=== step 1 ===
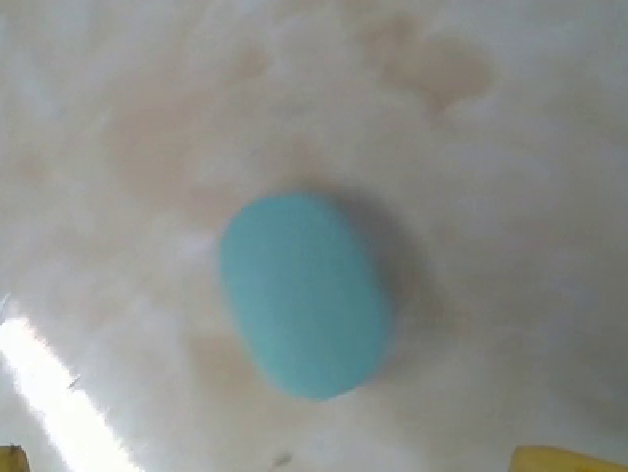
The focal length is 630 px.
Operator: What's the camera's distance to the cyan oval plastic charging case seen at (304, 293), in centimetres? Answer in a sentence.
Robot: It's 17.0 centimetres away.
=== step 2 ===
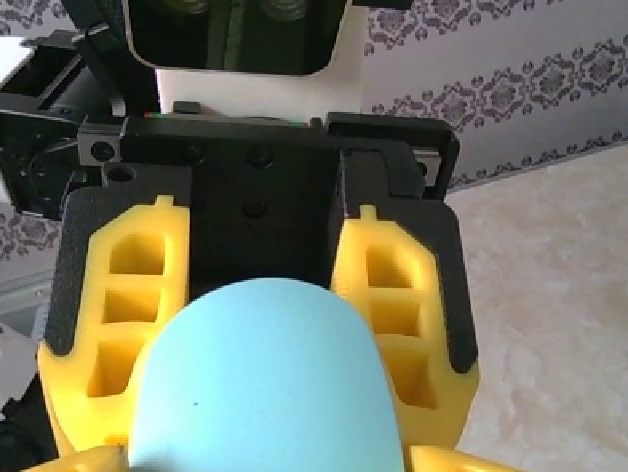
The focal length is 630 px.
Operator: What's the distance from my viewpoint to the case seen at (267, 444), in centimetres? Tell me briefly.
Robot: 8.9 centimetres, roughly.
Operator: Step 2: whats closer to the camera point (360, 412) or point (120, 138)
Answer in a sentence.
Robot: The closer one is point (360, 412).
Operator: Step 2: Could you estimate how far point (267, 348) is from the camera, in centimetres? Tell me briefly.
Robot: 10.2 centimetres from the camera.
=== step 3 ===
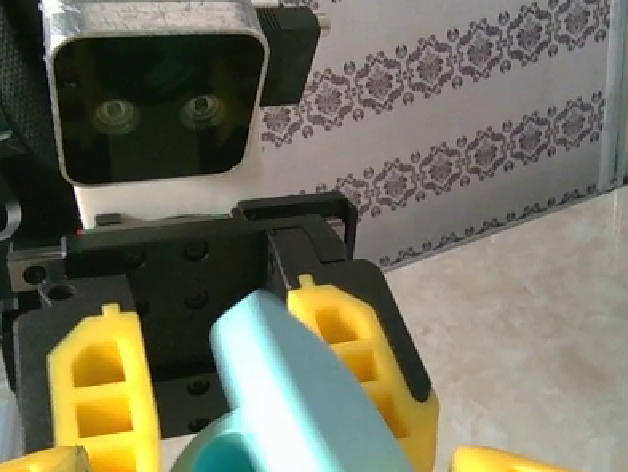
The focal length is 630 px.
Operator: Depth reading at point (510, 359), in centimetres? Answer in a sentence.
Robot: The depth is 61.5 centimetres.
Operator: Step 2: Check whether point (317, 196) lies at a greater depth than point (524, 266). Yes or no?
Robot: No
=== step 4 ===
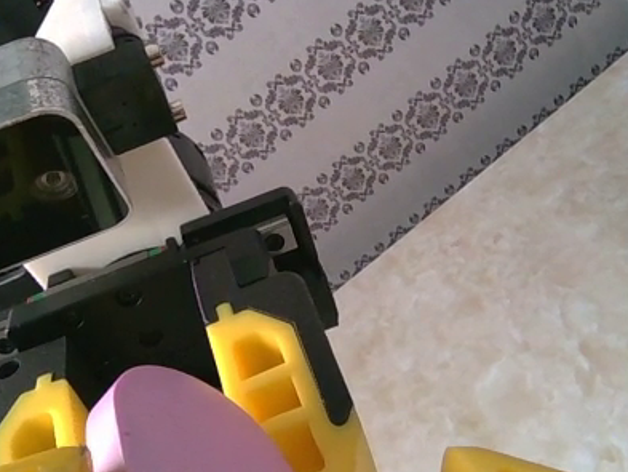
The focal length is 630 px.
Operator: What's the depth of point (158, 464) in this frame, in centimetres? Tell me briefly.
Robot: About 8.9 centimetres from the camera.
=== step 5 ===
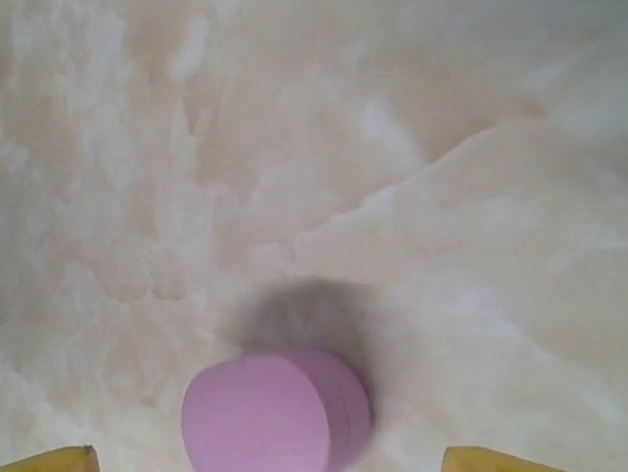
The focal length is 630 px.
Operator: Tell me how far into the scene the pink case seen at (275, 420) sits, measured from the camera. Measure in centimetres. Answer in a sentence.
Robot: Its depth is about 16.8 centimetres.
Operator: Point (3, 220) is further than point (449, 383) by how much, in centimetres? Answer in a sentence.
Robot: Point (3, 220) sits 15.1 centimetres further back.
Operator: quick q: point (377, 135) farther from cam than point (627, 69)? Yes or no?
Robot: Yes
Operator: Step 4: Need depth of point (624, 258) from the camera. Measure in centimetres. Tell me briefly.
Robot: Maybe 57.3 centimetres.
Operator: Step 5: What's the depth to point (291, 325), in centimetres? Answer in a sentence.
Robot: I'd say 19.8 centimetres.
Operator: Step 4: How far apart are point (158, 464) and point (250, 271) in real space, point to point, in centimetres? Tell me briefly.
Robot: About 7.0 centimetres apart.
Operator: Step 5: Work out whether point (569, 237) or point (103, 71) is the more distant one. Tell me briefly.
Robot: Probably point (103, 71).
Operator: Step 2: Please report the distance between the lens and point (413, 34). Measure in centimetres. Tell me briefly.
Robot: Close to 70.1 centimetres.
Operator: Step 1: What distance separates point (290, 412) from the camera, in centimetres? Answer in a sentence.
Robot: I'd estimate 19.3 centimetres.
